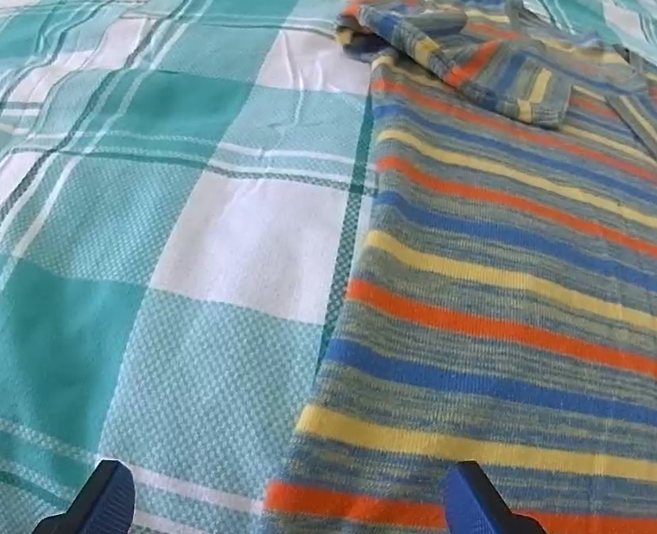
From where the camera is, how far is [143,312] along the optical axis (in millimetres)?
194

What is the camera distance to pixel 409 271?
212mm

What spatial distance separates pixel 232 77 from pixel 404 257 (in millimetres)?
180

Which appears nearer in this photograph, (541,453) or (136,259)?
(541,453)

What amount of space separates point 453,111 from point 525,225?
104mm

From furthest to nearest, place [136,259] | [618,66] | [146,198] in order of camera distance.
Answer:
[618,66] → [146,198] → [136,259]

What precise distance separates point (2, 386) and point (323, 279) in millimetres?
146

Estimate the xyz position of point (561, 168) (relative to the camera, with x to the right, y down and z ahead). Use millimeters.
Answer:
(147, -66, 282)

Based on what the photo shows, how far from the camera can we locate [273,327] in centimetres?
19.6

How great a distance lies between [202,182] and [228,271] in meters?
0.060

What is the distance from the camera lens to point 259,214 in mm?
230

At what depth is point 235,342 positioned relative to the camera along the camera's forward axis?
0.622ft

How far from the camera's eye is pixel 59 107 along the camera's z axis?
27.6cm

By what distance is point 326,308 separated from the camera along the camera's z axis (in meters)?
0.202

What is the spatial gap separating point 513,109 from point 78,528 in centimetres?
33.6

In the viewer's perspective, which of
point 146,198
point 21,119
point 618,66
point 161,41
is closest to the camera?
point 146,198

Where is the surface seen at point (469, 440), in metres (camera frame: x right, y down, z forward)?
(0.054, 0.064, 0.172)

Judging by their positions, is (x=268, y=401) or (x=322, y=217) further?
(x=322, y=217)

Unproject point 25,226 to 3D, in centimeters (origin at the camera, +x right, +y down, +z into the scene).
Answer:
(-15.0, -2.5, 21.3)

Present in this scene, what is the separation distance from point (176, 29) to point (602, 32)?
0.457m

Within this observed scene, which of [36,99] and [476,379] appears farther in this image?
[36,99]

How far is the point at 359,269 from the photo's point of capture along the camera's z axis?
0.673 ft

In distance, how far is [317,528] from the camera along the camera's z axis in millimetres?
152
